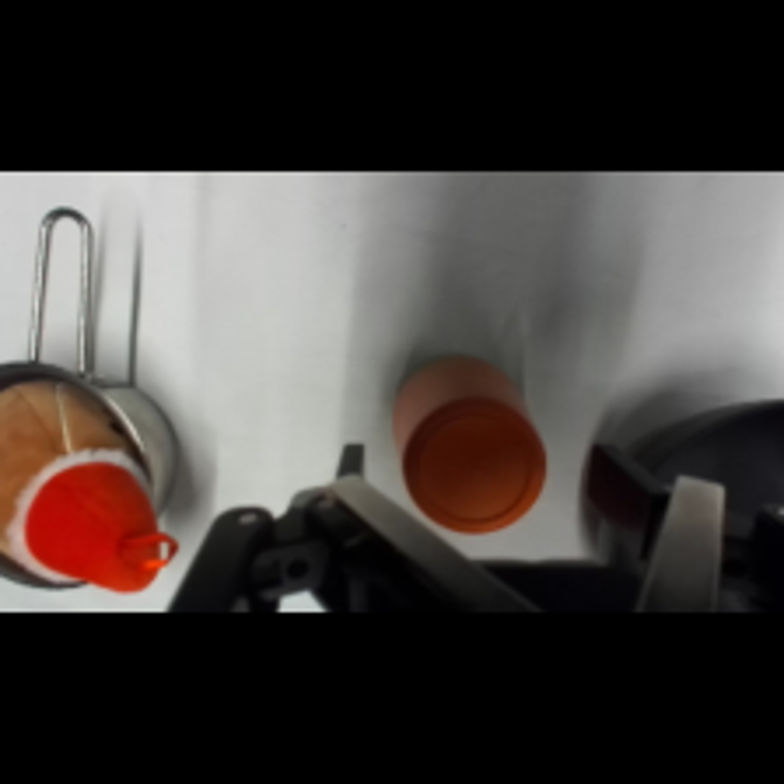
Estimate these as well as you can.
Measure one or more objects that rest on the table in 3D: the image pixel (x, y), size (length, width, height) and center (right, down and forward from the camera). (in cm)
- orange cup: [474, 460]; [6.8, 5.8, 9.5]; [3.5, 1.9, 21.8] cm

